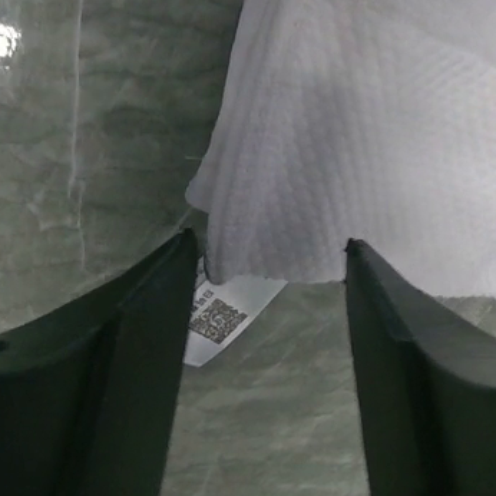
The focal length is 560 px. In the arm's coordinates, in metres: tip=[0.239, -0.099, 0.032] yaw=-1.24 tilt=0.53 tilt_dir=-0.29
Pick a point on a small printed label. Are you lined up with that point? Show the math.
Small printed label: at (220, 318)
Going straight down, the gripper lands at: (261, 232)
Gap right in the image ≈ -0.011 m
Gap up in the image ≈ -0.043 m
Image right, in the arm's axes = (cos(yaw), sin(yaw)) = (cos(-1.24), sin(-1.24)) = (0.325, -0.946)
Image up, in the arm's axes = (-sin(yaw), cos(yaw)) = (0.946, 0.325)
Move = gap right × image right + gap up × image up = -0.011 × (0.325, -0.946) + (-0.043) × (0.946, 0.325) = (-0.044, -0.004) m
Goal = tip + move = (0.239, -0.099) + (-0.044, -0.004) = (0.195, -0.103) m
Length of the move = √((-0.044)² + (-0.004)²) = 0.044 m
Lined up (within 0.02 m)? 0.044 ≥ 0.02, so no
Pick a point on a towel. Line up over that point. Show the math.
Towel: at (452, 121)
Going straight down, the gripper lands at: (261, 232)
Gap right in the image ≈ 0.058 m
Gap up in the image ≈ 0.027 m
Image right, in the arm's axes = (cos(yaw), sin(yaw)) = (cos(-1.24), sin(-1.24)) = (0.325, -0.946)
Image up, in the arm's axes = (-sin(yaw), cos(yaw)) = (0.946, 0.325)
Move = gap right × image right + gap up × image up = 0.058 × (0.325, -0.946) + 0.027 × (0.946, 0.325) = (0.044, -0.046) m
Goal = tip + move = (0.239, -0.099) + (0.044, -0.046) = (0.283, -0.145) m
Length of the move = √(0.044² + (-0.046)²) = 0.064 m
Lined up to begin with (within 0.02 m)? 0.064 ≥ 0.02, so no
